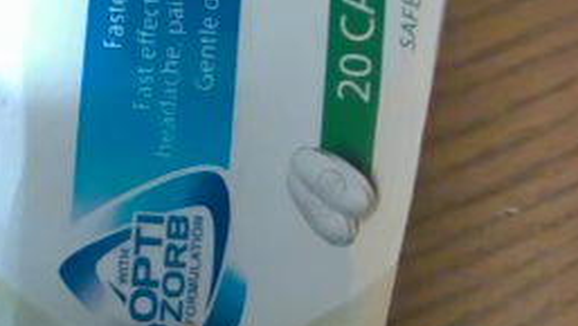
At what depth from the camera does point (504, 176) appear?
112 mm

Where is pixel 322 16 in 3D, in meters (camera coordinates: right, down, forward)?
(0.003, -0.014, 0.071)

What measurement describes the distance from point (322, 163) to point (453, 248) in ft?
0.150

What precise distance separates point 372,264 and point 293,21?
24 mm

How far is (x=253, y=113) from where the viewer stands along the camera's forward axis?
0.070m

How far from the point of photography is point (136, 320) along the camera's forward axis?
0.068 m

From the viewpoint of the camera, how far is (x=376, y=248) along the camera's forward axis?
73mm

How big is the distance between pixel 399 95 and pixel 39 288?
0.128 feet

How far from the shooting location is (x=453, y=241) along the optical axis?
110 mm

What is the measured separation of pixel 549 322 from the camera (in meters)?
0.113

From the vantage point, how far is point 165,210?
0.069 m

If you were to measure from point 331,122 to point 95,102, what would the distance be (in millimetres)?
23

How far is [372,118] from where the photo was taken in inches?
2.84

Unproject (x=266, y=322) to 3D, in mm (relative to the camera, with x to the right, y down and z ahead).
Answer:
(-2, 15, 71)

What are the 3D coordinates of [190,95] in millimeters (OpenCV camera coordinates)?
(-10, -6, 69)

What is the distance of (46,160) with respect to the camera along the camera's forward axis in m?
0.067

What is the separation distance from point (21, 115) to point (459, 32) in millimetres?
67

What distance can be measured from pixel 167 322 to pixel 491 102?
63 millimetres
